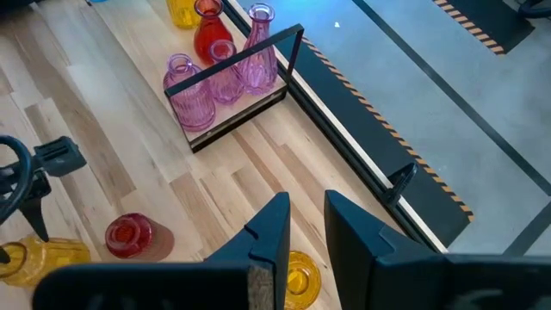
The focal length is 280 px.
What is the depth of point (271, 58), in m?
0.429
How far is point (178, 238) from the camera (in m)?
0.426
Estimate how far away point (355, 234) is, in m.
0.071
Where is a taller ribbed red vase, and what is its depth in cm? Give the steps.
Position in the image: (211, 31)
Edge pixels: (195, 32), (229, 32)
Apparent size = 229 − 195 = 34 px
Actual size ≈ 5.4 cm
Depth = focal length × actual size ÷ apparent size = 280 × 5.4 ÷ 34 = 44.5 cm
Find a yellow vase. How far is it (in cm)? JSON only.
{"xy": [39, 257], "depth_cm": 31.2}
